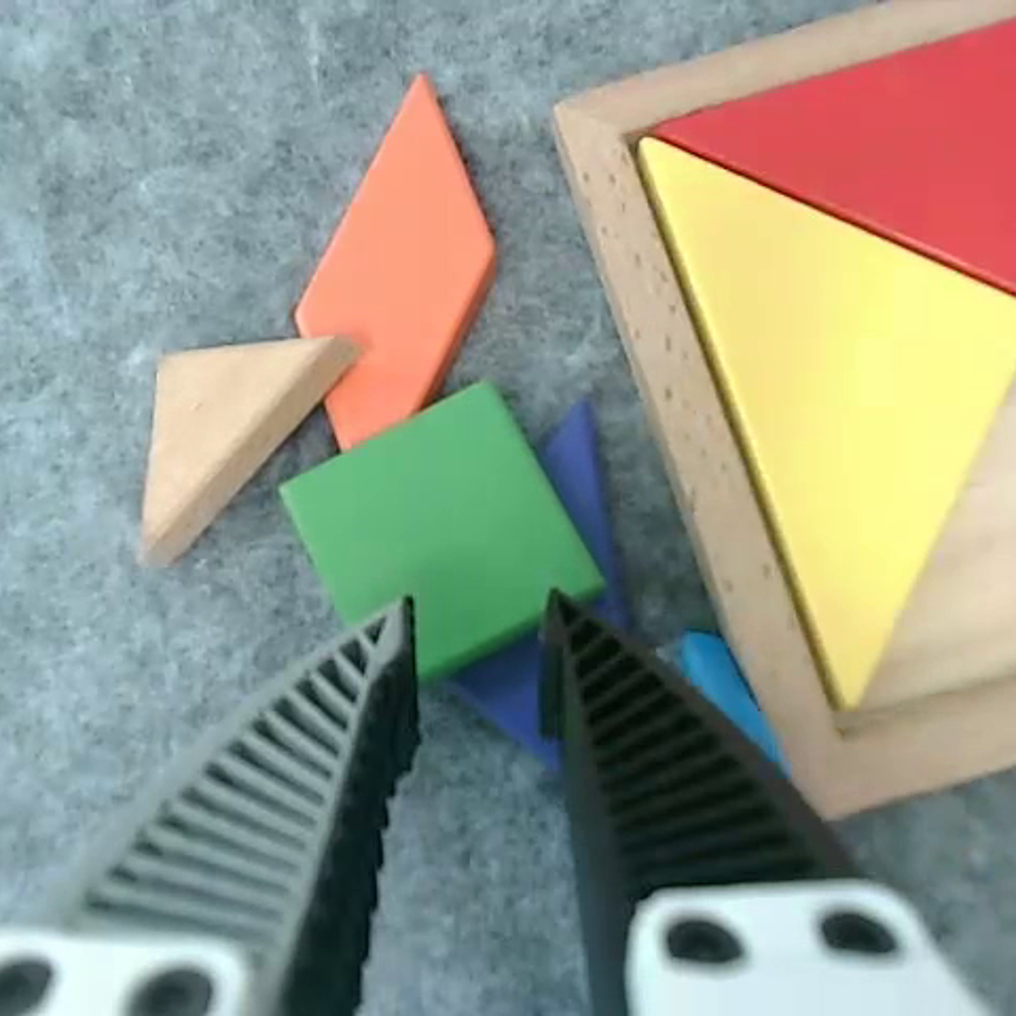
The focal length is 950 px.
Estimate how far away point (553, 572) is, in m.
0.134
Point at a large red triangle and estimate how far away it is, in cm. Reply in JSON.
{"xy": [945, 128], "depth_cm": 15.5}
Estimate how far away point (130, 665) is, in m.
0.153
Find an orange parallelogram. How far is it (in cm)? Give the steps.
Pixel: (398, 263)
Edge pixels: (335, 238), (476, 310)
Apparent span = sqrt((476 - 335)**2 + (310 - 238)**2) = 158 px
Real span ~ 2.7 cm
Depth = focal length * real span / apparent span = 950 * 2.7 / 158 = 16.2 cm
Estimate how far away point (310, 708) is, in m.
0.103
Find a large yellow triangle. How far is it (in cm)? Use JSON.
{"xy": [849, 405], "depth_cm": 14.6}
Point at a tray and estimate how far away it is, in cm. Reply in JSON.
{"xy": [669, 360], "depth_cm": 15.0}
